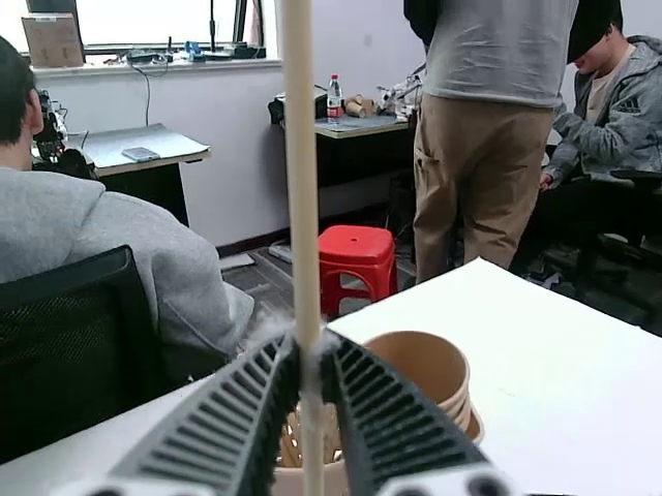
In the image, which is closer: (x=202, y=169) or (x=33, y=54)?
(x=33, y=54)

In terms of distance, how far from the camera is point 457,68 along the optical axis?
3.848ft

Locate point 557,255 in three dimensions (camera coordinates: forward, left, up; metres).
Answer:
(2.034, -0.974, -0.030)

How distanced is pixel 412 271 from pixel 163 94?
135.9 cm

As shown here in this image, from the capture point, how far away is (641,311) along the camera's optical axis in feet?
6.023

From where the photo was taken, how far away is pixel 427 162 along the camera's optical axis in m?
1.378

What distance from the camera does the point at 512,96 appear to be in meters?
1.152

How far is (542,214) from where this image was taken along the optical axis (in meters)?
1.661

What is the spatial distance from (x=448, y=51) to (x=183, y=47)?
1520 millimetres

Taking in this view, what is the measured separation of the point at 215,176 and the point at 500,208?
55.21 inches

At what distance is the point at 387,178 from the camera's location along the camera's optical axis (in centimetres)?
282.7

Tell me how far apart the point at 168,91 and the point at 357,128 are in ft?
2.743

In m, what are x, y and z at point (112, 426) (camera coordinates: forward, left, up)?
(0.511, 0.240, -0.193)

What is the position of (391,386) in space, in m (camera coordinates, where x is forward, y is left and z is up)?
(0.105, -0.013, -0.031)

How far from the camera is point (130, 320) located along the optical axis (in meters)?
0.567

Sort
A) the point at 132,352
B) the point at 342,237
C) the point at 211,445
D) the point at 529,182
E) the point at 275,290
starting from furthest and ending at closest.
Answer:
the point at 275,290
the point at 342,237
the point at 529,182
the point at 132,352
the point at 211,445

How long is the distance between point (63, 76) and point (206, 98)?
1.850ft

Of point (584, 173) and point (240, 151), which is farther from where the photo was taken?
point (240, 151)

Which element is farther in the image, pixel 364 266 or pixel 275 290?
pixel 275 290

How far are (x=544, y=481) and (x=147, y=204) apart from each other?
1.768ft

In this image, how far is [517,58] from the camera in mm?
1123

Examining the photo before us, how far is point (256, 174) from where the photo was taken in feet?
7.789

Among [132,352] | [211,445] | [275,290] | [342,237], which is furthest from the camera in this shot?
[275,290]
